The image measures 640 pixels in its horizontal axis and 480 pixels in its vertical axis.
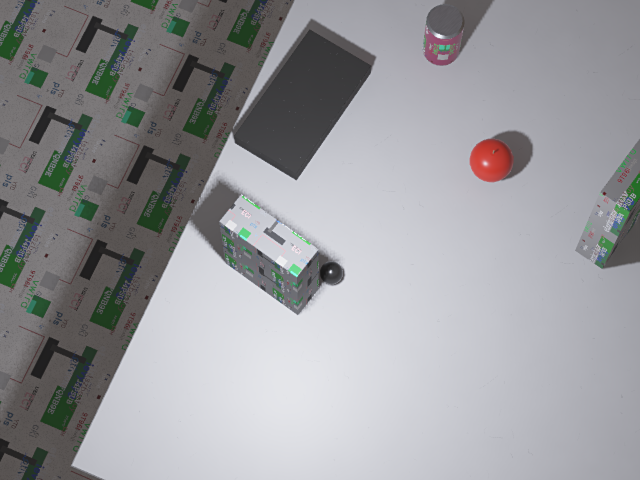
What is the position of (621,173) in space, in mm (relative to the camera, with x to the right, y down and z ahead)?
(476, -105, 2932)

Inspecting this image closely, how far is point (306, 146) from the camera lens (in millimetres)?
3222

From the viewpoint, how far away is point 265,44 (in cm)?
422.9

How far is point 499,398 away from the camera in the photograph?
10.227ft

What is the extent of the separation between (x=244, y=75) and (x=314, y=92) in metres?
0.970

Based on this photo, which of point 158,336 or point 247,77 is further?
point 247,77

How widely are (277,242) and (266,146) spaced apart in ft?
0.992

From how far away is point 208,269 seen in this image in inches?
125.50

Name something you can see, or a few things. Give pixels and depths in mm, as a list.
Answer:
- can [443, 34]: 3196 mm
- box [302, 104]: 3247 mm

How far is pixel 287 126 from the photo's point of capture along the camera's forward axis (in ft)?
10.610

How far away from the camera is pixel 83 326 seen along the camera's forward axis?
401.6 centimetres

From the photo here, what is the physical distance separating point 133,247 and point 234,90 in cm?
43.1

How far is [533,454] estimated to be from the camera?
3.087 metres

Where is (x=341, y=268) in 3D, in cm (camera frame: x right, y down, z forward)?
(3.7, 4.8, 315.9)

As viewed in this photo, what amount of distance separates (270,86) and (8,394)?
3.589ft

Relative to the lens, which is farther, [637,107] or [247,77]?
[247,77]

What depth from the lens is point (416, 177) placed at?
324.2 centimetres

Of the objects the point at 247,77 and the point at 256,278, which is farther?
the point at 247,77
